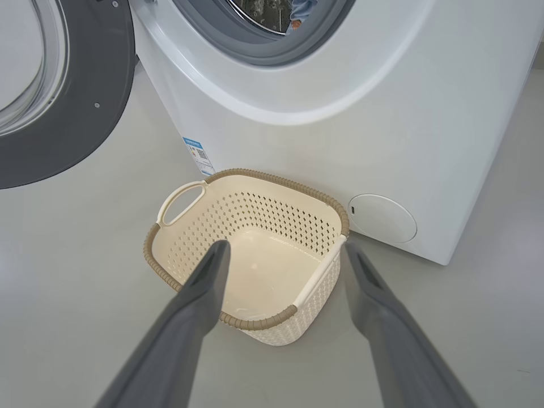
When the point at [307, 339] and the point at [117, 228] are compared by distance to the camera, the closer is the point at [307, 339].
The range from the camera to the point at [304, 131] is 15 inches.
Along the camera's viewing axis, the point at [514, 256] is 15 inches out.
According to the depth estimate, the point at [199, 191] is 27 inches from the camera.
